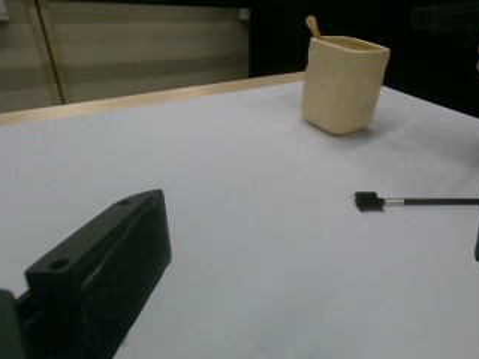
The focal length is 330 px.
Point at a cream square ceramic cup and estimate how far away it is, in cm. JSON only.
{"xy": [346, 66], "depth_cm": 37.6}
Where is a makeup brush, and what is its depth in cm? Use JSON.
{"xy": [370, 202], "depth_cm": 30.5}
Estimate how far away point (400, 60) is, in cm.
106.7
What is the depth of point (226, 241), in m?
0.244
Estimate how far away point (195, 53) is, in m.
1.646
